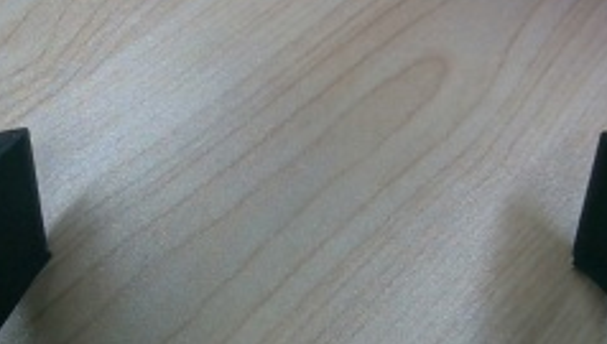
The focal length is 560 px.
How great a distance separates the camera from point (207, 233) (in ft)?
0.32

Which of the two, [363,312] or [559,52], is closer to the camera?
[363,312]

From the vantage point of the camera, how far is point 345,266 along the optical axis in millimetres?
98

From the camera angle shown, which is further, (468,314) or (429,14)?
(429,14)

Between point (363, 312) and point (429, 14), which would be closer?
point (363, 312)

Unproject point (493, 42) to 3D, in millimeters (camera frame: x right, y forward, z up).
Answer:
(39, 117, 27)

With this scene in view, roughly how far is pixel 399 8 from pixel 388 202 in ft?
0.14

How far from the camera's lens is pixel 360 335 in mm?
94

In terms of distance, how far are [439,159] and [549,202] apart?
21 millimetres

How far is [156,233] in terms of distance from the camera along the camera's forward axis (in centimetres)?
9.7

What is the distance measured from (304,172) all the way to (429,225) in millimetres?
24

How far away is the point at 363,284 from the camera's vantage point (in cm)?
9.7

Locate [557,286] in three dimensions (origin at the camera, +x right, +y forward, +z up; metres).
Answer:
(0.043, 0.099, -0.020)

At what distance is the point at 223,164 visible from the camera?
0.10m

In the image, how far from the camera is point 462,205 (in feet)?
0.34

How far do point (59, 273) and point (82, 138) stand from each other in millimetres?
26

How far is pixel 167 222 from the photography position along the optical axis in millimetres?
98

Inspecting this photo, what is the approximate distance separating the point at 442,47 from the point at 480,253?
0.04 m

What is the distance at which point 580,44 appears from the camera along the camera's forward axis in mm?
118

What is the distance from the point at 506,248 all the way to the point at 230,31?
6.8cm

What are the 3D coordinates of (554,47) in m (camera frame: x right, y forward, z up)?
(0.052, 0.117, 0.026)
